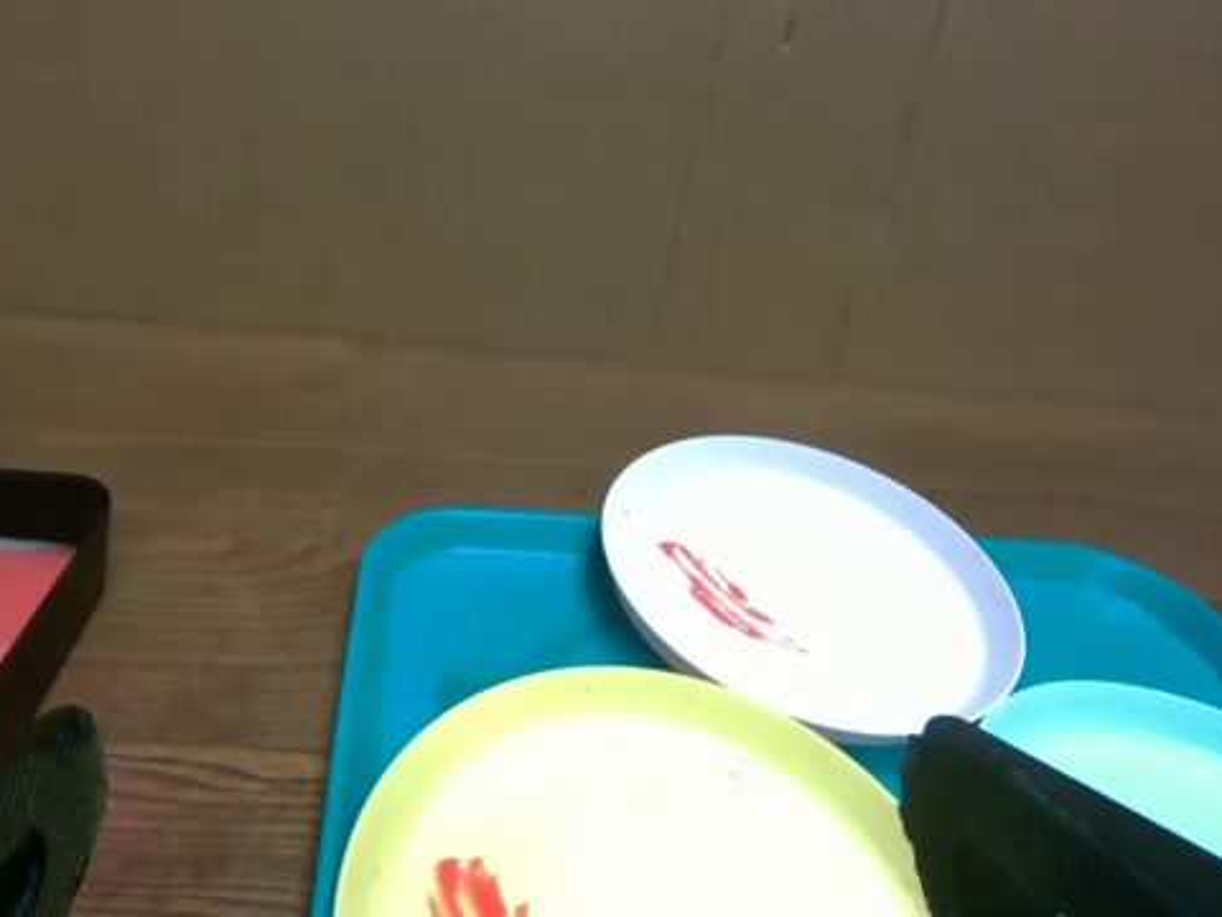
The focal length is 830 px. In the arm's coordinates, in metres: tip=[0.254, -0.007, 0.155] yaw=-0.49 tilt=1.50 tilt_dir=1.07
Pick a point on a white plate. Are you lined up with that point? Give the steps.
White plate: pixel (813, 584)
Going straight down, the gripper lands: below the image
Offset right in the image: about 0.166 m
Offset up in the image: about 0.245 m
Image right, in the arm's axes = (cos(yaw), sin(yaw)) = (cos(-0.49), sin(-0.49)) = (0.882, -0.471)
Image up, in the arm's axes = (-sin(yaw), cos(yaw)) = (0.471, 0.882)
Move = offset right * image right + offset up * image up = 0.166 * (0.882, -0.471) + 0.245 * (0.471, 0.882) = (0.262, 0.138) m
Target = tip + move = (0.254, -0.007) + (0.262, 0.138) = (0.516, 0.131) m
Length of the move = sqrt(0.262^2 + 0.138^2) = 0.296 m
Lined up (within 0.02 m)? 0.296 >= 0.02, so no
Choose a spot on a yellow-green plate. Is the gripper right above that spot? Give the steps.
Yellow-green plate: pixel (632, 803)
Going straight down, the gripper lands: below the image
Offset right in the image: about 0.064 m
Offset up in the image: about 0.120 m
Image right, in the arm's axes = (cos(yaw), sin(yaw)) = (cos(-0.49), sin(-0.49)) = (0.882, -0.471)
Image up, in the arm's axes = (-sin(yaw), cos(yaw)) = (0.471, 0.882)
Move = offset right * image right + offset up * image up = 0.064 * (0.882, -0.471) + 0.120 * (0.471, 0.882) = (0.113, 0.076) m
Target = tip + move = (0.254, -0.007) + (0.113, 0.076) = (0.367, 0.069) m
Length of the move = sqrt(0.113^2 + 0.076^2) = 0.136 m
Lined up (within 0.02 m)? 0.136 >= 0.02, so no
